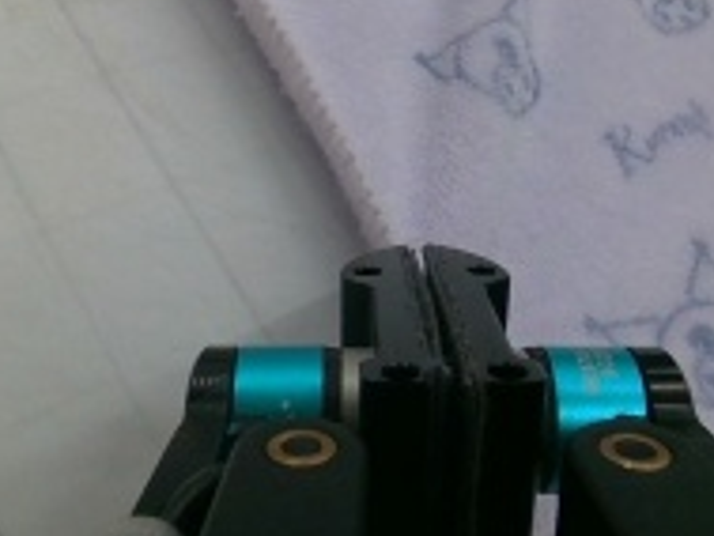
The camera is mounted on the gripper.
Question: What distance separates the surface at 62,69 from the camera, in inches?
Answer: Roughly 5.1 inches.

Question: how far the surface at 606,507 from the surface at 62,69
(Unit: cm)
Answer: Roughly 10.5 centimetres.

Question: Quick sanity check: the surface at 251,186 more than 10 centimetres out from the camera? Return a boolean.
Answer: True

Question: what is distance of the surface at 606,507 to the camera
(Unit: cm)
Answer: Roughly 6.4 centimetres.

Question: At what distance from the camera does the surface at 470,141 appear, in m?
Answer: Roughly 0.127 metres.

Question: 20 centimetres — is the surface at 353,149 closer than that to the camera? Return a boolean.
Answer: True

